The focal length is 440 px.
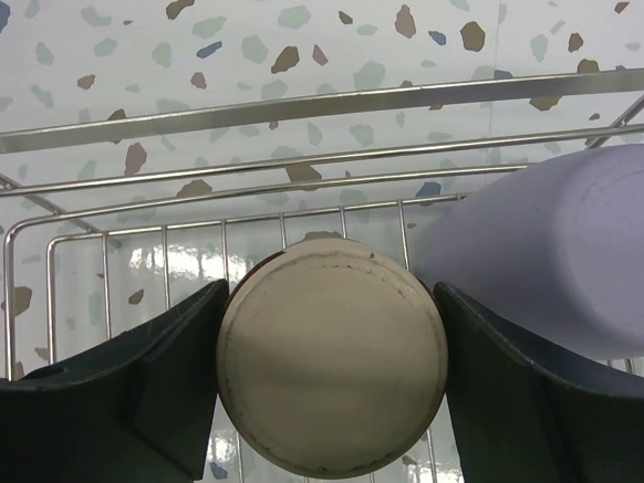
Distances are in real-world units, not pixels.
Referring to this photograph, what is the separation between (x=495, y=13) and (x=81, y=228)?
27.2 cm

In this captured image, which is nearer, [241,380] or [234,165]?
[241,380]

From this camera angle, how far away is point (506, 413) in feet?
0.28

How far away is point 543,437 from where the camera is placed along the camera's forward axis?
0.07m

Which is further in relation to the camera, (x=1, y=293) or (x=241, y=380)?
(x=1, y=293)

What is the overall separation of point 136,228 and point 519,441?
0.22m

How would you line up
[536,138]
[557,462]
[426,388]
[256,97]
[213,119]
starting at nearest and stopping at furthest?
[557,462]
[426,388]
[213,119]
[536,138]
[256,97]

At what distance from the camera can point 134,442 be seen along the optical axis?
0.258 feet

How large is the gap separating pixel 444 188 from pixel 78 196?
20.8 cm

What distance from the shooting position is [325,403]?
0.358ft

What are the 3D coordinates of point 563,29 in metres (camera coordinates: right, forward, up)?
(0.143, 0.250, 0.126)

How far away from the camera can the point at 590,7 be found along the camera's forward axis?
25.1 cm

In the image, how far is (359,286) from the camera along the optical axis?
0.11 m

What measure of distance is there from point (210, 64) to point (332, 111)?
0.481 feet

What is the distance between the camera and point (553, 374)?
7.0cm

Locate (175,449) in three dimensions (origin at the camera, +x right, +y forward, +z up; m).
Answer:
(-0.033, 0.098, -0.047)

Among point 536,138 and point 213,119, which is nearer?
point 213,119

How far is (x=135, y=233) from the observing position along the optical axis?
0.810 ft

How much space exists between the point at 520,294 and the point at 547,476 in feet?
0.20

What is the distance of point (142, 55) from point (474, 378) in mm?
255

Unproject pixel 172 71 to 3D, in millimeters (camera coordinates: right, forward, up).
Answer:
(-88, 257, 100)

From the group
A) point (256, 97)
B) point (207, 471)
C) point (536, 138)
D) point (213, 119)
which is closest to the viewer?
point (213, 119)

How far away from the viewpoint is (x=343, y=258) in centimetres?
11.0
